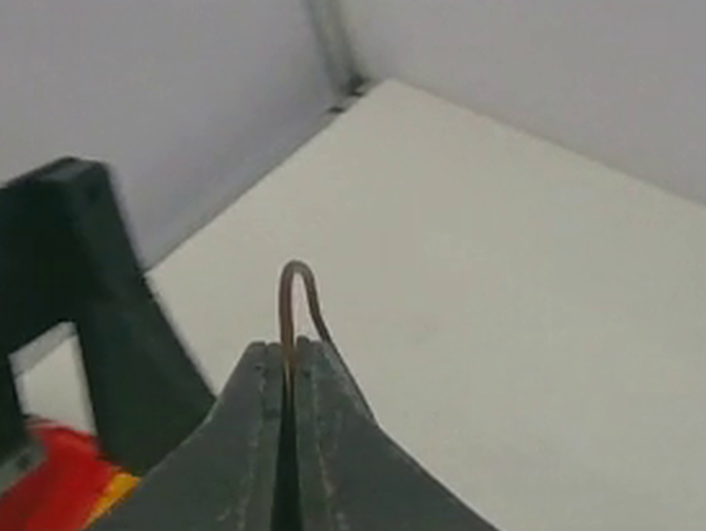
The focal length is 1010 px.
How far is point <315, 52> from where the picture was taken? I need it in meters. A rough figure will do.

The depth is 1.07 m.

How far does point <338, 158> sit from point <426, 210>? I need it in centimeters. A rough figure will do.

approx 12 cm

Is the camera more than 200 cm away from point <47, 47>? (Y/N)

N

